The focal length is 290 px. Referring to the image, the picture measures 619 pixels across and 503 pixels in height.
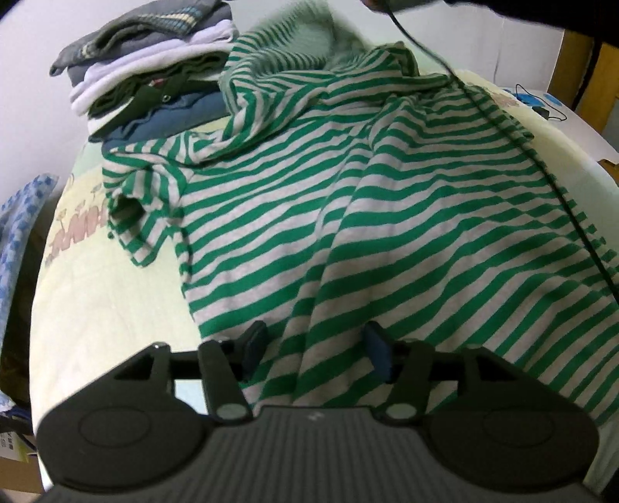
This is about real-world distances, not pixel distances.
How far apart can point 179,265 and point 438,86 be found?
39.1 centimetres

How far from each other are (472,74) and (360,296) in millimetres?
549

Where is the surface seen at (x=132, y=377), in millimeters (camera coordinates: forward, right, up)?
(72, -61, -39)

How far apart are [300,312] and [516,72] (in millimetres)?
1188

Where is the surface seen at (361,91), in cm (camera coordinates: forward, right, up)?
(28.9, 4.6, 19.0)

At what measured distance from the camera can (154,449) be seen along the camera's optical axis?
41mm

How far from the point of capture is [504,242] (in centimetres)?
18.7

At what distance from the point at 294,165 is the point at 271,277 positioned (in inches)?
4.53

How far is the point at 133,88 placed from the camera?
23.3 centimetres

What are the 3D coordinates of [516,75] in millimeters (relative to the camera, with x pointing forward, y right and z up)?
(733, 747, 693)

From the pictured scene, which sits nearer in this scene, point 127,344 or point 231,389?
point 231,389

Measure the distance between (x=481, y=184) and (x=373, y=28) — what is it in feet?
1.79

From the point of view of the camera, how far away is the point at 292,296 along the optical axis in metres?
0.17

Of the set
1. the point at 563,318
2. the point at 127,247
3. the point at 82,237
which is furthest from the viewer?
the point at 82,237

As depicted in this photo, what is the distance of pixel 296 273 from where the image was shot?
0.18m

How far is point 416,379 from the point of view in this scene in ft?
0.24

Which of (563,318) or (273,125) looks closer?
(563,318)

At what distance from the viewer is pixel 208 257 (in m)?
0.20

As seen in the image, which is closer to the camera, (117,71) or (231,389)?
(231,389)

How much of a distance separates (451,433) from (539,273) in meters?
0.18

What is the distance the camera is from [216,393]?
0.07 m

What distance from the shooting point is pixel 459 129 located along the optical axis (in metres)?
0.28

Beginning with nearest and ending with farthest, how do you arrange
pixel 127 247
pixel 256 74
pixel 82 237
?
1. pixel 127 247
2. pixel 82 237
3. pixel 256 74
